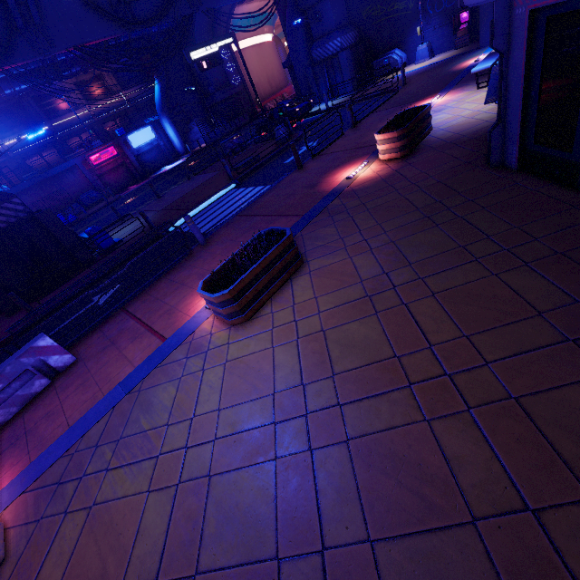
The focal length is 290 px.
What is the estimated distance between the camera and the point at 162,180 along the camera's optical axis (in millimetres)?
27828

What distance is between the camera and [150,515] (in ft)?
11.4

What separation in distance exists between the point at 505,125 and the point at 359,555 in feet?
25.0

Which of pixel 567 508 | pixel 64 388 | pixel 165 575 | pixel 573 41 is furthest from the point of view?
pixel 64 388

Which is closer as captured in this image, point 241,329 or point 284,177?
point 241,329

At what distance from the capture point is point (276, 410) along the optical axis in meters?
3.90

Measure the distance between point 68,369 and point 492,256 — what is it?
9.05 metres

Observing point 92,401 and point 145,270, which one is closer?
point 92,401

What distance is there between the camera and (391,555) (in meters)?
2.44

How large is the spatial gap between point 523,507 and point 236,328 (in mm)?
4502

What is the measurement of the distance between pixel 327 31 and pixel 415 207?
79.3 ft

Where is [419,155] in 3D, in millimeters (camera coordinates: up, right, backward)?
(4003, 3841, -8625)

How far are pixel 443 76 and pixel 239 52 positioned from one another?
58.2 feet

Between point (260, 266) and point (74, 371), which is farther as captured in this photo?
point (74, 371)

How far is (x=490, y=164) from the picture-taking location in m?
6.54

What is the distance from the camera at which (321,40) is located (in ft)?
75.6

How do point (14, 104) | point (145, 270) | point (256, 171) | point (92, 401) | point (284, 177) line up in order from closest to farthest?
point (92, 401) → point (145, 270) → point (284, 177) → point (256, 171) → point (14, 104)

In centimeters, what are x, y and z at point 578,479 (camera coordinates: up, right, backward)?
(-155, 235, -236)

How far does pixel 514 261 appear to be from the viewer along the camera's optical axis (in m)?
4.30

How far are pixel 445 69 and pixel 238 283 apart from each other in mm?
19545

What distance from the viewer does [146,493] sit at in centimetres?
371

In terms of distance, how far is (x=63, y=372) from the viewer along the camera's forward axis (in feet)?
22.4

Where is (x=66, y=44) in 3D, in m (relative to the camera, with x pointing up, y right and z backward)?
(12.69, -11.57, -15.02)
